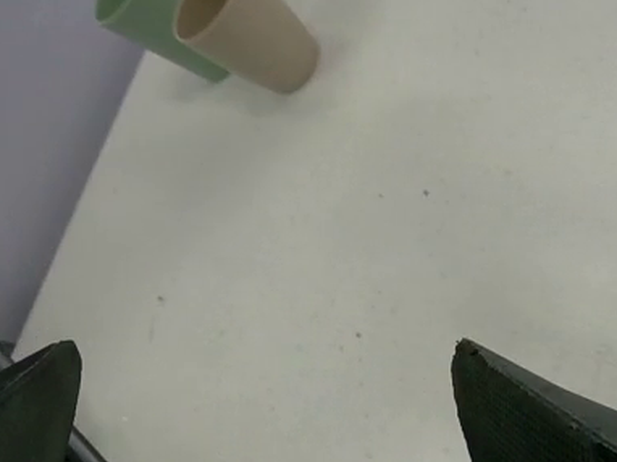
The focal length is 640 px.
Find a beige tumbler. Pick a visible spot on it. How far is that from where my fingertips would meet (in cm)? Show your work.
Where the fingertips would meet: at (262, 338), depth ≈ 14.9 cm
Beige tumbler: at (235, 21), depth ≈ 47.2 cm
Forward = object depth − fingertip depth = 47.2 − 14.9 = 32.3 cm
Right of the fingertips ≈ -2.3 cm
Down from the fingertips ≈ -19.7 cm
Distance = √(forward² + right² + down²) = √(32.3² + (-2.3)² + (-19.7)²) = 37.9 cm
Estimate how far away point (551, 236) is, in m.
0.339
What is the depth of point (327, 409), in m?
0.408
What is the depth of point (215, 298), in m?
0.528
